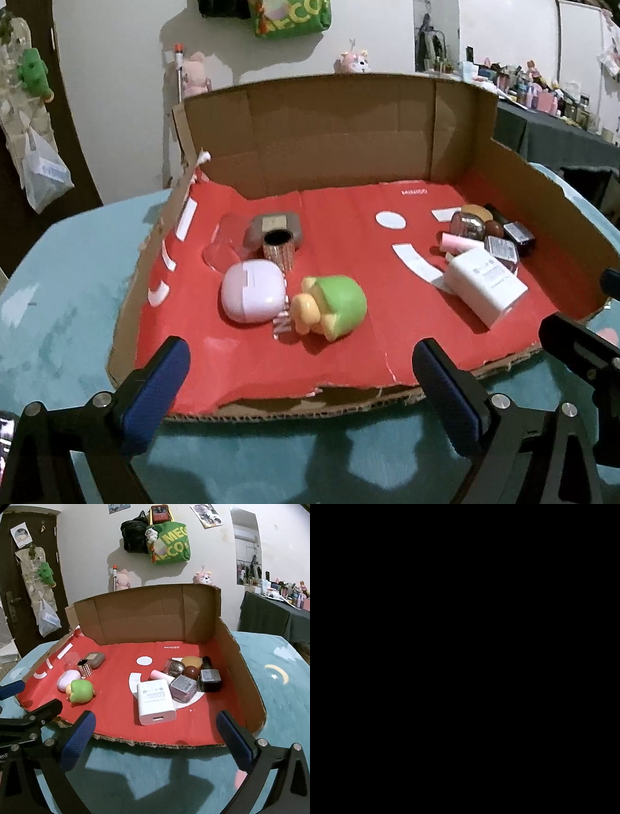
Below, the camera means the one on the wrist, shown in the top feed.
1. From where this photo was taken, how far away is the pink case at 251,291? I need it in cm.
Approximately 18.6 centimetres.
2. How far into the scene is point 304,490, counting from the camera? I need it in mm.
Approximately 110 millimetres.
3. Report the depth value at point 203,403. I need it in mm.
Approximately 141 millimetres.
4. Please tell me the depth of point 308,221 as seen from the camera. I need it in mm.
Approximately 290 millimetres.
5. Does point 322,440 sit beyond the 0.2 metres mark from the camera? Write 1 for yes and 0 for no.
0
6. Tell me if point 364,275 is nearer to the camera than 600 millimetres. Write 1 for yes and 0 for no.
1
